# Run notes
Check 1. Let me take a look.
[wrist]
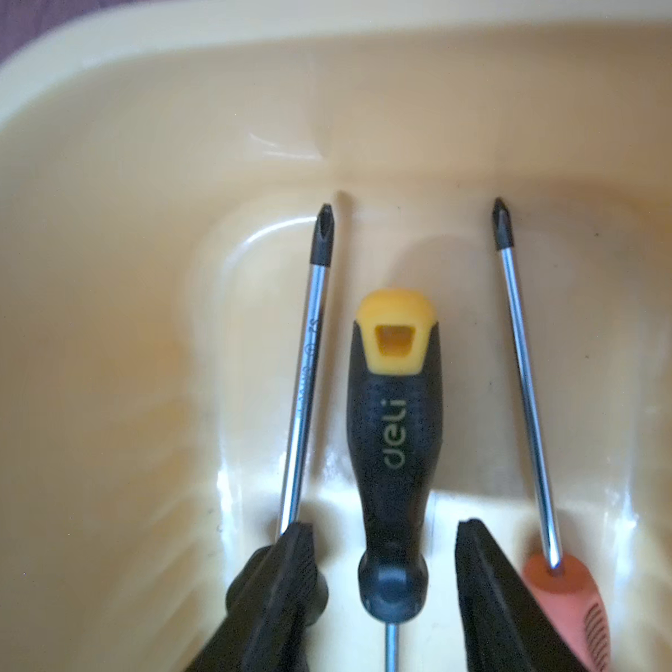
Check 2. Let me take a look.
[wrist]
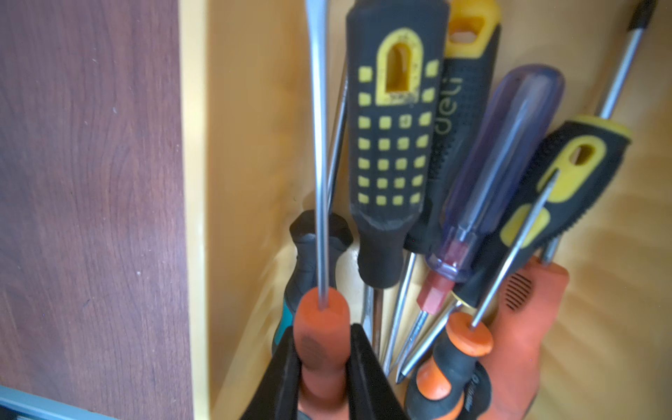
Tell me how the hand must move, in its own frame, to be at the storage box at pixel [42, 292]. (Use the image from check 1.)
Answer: Left: 0.066 metres, then up: 0.062 metres, then forward: 0.003 metres.
